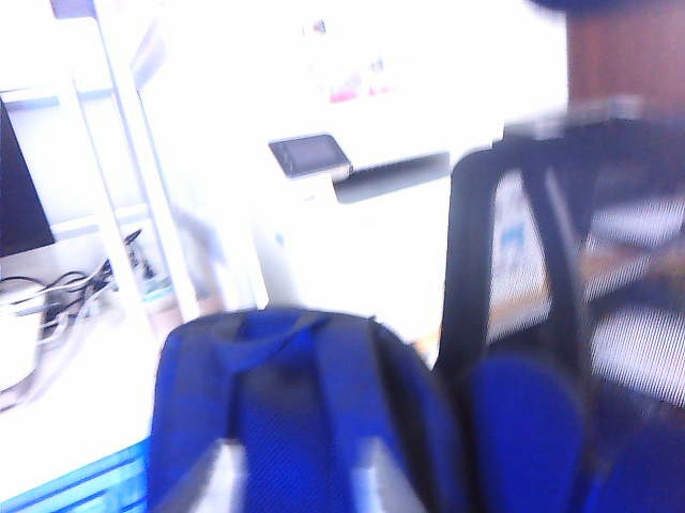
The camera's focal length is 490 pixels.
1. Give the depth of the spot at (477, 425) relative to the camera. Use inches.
about 18in
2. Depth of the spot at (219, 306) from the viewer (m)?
about 0.77m
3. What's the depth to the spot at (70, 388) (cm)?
about 68cm
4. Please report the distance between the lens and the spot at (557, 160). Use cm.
about 53cm
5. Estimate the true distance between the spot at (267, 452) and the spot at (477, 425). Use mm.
about 197mm
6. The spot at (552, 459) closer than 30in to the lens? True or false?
true
